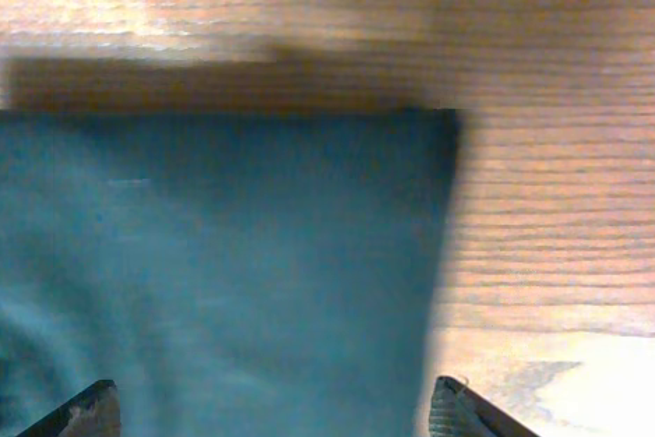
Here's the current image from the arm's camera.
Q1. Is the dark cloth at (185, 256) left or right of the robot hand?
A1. Left

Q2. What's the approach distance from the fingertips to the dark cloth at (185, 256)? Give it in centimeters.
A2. 7.6 cm

